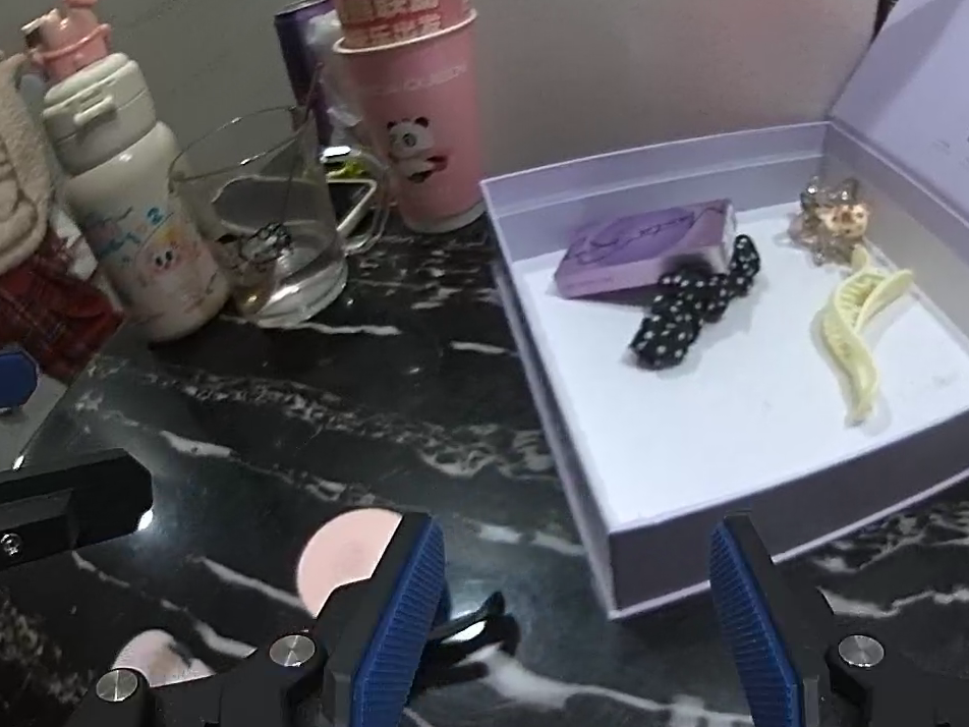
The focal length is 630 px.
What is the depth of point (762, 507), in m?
0.181
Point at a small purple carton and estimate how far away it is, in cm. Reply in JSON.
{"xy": [637, 250], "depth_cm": 30.7}
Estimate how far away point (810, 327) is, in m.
0.299
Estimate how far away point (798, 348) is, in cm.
28.8
